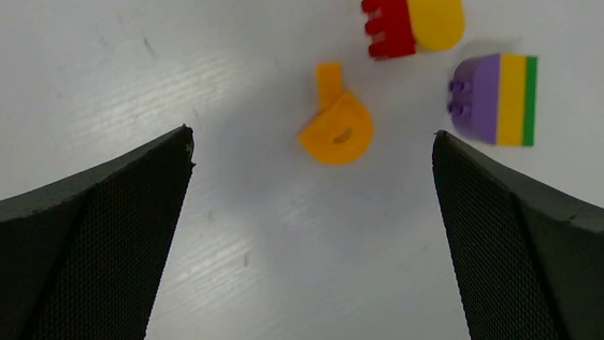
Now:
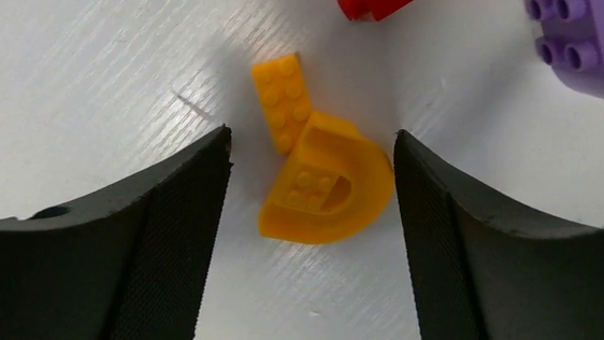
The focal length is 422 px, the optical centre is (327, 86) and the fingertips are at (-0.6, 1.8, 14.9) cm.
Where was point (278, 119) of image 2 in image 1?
[325, 92]
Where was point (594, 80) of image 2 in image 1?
[465, 121]
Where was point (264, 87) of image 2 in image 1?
[322, 75]
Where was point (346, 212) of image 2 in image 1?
[345, 147]
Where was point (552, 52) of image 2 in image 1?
[453, 107]
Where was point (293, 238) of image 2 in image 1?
[311, 150]
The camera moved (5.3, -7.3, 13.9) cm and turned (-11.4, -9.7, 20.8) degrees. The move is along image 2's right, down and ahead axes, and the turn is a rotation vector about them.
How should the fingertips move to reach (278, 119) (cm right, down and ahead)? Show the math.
In image 1: (325, 92)
Lens distortion: small
Without the rotation = (325, 92) rotated by (11.4, 9.7, -20.8) degrees = (383, -5)
Parallax in y = -5 - 119 = -124 px
Pixels from centre = -5 - 86 = -91 px
Depth = (focal length * move down - pixels from centre * move ahead) / parallax = (422 * (-7.3) - (-91) * 13.9) / (-124) = (-3080.6 - (-1264.9)) / (-124) = -1815.7 / (-124) = 14.6 cm
Right of the camera = (x - centre x) * depth / focal length = (278 - 327) * 14.6 / 422 = -1.7 cm
Down from the camera = (y - centre y) * depth / focal length = (119 - 86) * 14.6 / 422 = 1.1 cm
Offset = (right, down, depth) - fingertips = (-1.7, 1.1, 14.6) - (-0.6, 1.8, 14.9) = (-1.1, -0.7, -0.3) cm
Is that point where the fingertips would close? yes
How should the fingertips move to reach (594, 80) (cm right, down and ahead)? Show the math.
In image 1: (465, 121)
Lens distortion: small
Without the rotation = (465, 121) rotated by (11.4, 9.7, -20.8) degrees = (539, -32)
Parallax in y = -32 - 80 = -112 px
Pixels from centre = -32 - 86 = -118 px
Depth = (focal length * move down - pixels from centre * move ahead) / parallax = (422 * (-7.3) - (-118) * 13.9) / (-112) = (-3080.6 - (-1640.2)) / (-112) = -1440.4 / (-112) = 12.9 cm
Right of the camera = (x - centre x) * depth / focal length = (594 - 327) * 12.9 / 422 = 8.2 cm
Down from the camera = (y - centre y) * depth / focal length = (80 - 86) * 12.9 / 422 = -0.2 cm
Offset = (right, down, depth) - fingertips = (8.2, -0.2, 12.9) - (-0.6, 1.8, 14.9) = (8.8, -2.0, -2.0) cm
Is that point where the fingertips would close? no
